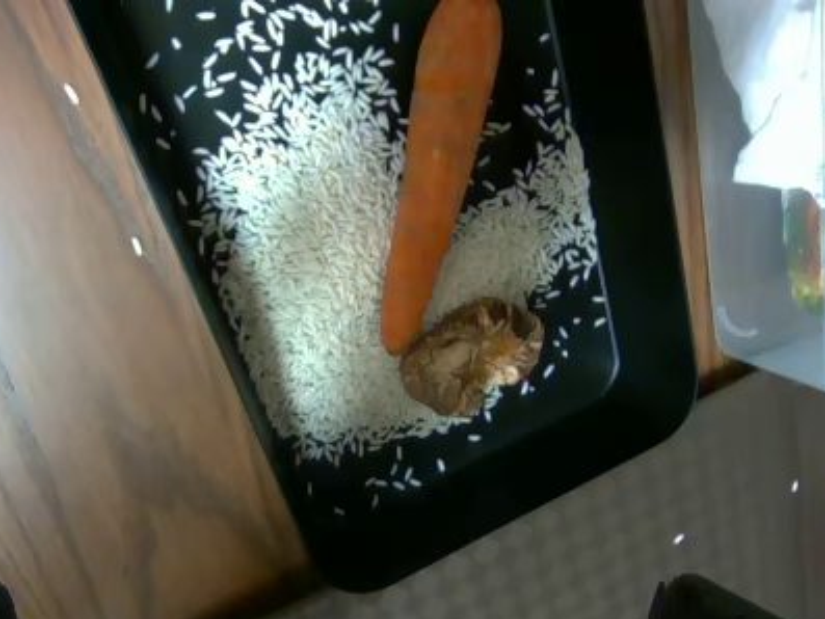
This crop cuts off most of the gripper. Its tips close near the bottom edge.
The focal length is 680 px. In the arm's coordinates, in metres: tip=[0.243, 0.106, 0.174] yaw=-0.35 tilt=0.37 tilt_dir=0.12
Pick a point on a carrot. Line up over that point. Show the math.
Carrot: pixel (464, 34)
Where the gripper would land: (180, 332)
Offset right in the image ≈ 0.100 m
Offset up in the image ≈ 0.108 m
Image right, in the arm's axes = (cos(yaw), sin(yaw)) = (cos(-0.35), sin(-0.35)) = (0.939, -0.343)
Image up, in the arm's axes = (-sin(yaw), cos(yaw)) = (0.343, 0.939)
Move = offset right * image right + offset up * image up = 0.100 * (0.939, -0.343) + 0.108 * (0.343, 0.939) = (0.131, 0.067) m
Goal = tip + move = (0.243, 0.106) + (0.131, 0.067) = (0.374, 0.173) m
Length of the move = sqrt(0.131^2 + 0.067^2) = 0.147 m
Lined up already (within 0.02 m)? 0.147 >= 0.02, so no
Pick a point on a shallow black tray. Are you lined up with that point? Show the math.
Shallow black tray: pixel (597, 418)
Where the gripper would land: (180, 332)
Offset right in the image ≈ 0.195 m
Offset up in the image ≈ -0.052 m
Image right, in the arm's axes = (cos(yaw), sin(yaw)) = (cos(-0.35), sin(-0.35)) = (0.939, -0.343)
Image up, in the arm's axes = (-sin(yaw), cos(yaw)) = (0.343, 0.939)
Move = offset right * image right + offset up * image up = 0.195 * (0.939, -0.343) + (-0.052) * (0.343, 0.939) = (0.165, -0.116) m
Goal = tip + move = (0.243, 0.106) + (0.165, -0.116) = (0.408, -0.010) m
Length of the move = sqrt(0.165^2 + (-0.116)^2) = 0.202 m
Lined up (within 0.02 m)? 0.202 >= 0.02, so no
